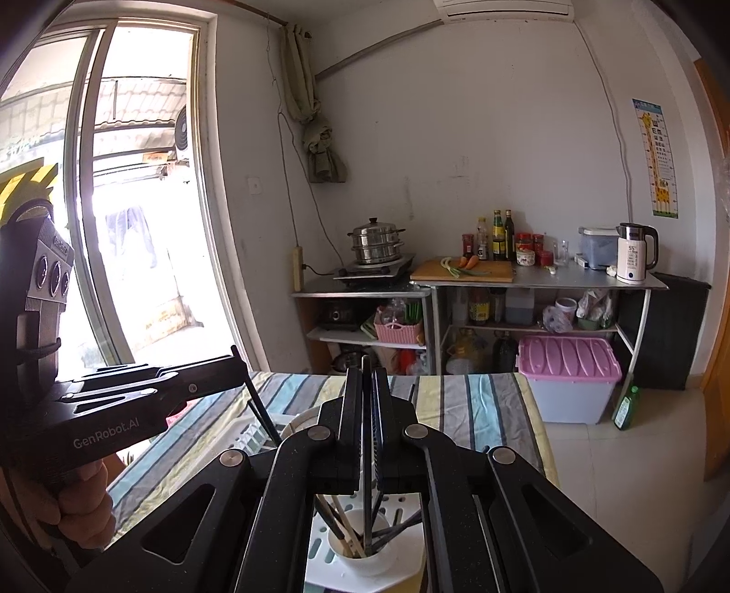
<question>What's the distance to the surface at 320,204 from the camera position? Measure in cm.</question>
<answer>172.5 cm, roughly.</answer>
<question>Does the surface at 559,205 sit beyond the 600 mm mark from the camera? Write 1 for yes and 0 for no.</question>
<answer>1</answer>
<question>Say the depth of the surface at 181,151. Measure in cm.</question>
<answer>172.1 cm from the camera.</answer>
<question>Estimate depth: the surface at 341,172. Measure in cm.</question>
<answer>158.3 cm.</answer>
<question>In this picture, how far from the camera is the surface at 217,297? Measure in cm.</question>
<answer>126.7 cm or so.</answer>
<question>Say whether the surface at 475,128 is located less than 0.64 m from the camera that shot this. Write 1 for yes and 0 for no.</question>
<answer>0</answer>
